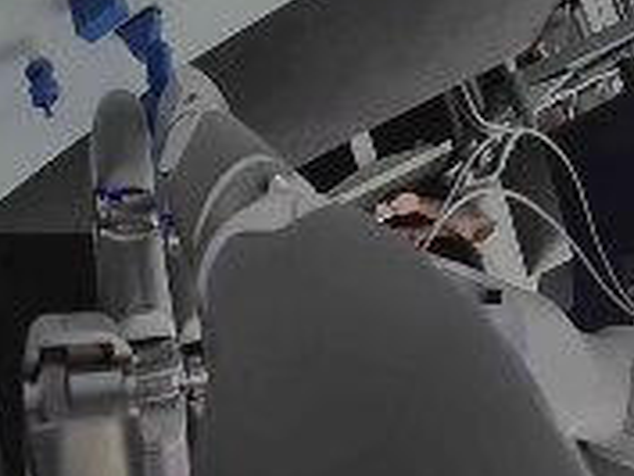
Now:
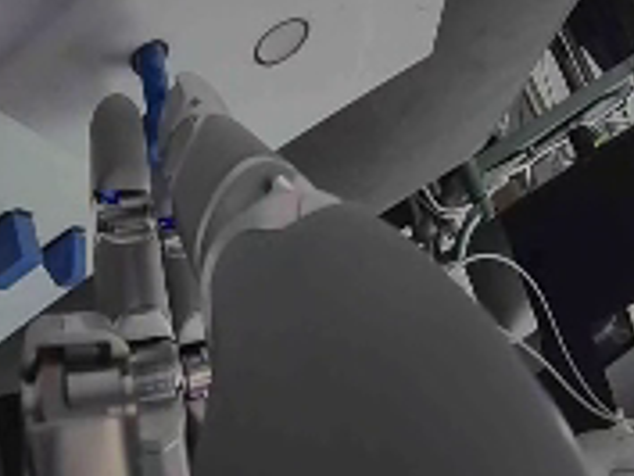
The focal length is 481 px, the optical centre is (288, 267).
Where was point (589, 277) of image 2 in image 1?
[625, 211]
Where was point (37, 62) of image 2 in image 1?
out of view
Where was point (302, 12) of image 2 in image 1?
out of view
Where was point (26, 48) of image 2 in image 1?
out of view
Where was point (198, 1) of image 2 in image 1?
out of view
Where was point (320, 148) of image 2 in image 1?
out of view
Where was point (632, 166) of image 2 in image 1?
out of view
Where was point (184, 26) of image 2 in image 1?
out of view
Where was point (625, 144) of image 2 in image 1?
out of view
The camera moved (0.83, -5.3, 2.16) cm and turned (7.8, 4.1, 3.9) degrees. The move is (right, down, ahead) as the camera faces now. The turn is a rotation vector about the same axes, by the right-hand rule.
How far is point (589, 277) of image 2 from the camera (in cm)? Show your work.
In image 1: (625, 211)
Lens distortion: too large to triangulate
Depth by eye ≈ 128.3 cm
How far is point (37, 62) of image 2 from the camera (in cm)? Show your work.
In image 1: out of view, so can't triangulate
Depth by eye ≈ 11.6 cm
